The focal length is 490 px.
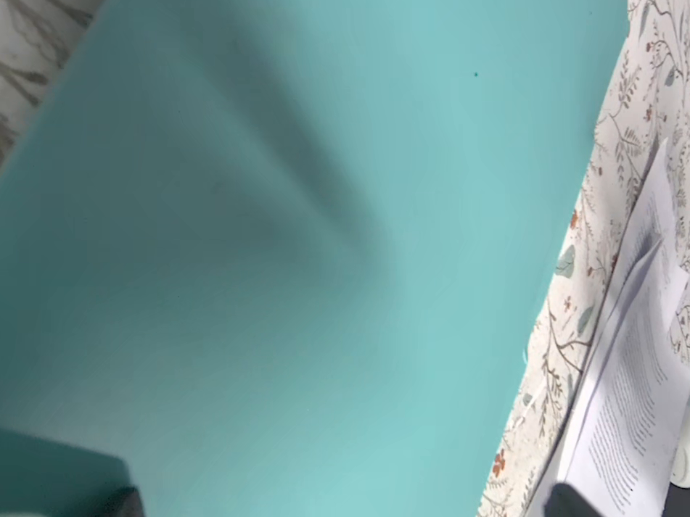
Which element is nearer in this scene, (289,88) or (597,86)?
(289,88)

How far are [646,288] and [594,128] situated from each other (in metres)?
0.20

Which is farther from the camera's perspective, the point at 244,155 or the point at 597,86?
the point at 597,86

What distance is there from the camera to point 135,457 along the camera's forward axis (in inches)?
4.06

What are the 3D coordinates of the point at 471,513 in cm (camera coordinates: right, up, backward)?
(6.1, -11.5, -24.3)

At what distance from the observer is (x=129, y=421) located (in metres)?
0.10

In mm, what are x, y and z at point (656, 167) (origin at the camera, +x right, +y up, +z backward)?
(252, 70, -393)

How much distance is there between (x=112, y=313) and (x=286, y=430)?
6.0cm

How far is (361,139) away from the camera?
0.422 ft

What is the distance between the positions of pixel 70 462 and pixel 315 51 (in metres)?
0.10

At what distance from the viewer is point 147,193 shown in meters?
0.09

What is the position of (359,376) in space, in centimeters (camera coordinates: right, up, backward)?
(0.4, -3.4, -15.2)

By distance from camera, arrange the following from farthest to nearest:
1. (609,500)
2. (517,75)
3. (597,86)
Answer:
(609,500) > (597,86) > (517,75)

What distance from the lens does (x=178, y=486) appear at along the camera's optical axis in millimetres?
112

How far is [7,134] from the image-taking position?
0.09 metres

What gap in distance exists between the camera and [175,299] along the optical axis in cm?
10.1

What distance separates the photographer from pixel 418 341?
17.2 cm

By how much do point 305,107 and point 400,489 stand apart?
5.47 inches

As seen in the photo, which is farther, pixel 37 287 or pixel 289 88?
pixel 289 88

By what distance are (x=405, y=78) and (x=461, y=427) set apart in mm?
144

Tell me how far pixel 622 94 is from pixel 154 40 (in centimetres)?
33.0

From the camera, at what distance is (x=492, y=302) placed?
8.36 inches

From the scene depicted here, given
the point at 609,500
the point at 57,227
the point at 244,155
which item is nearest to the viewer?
the point at 57,227
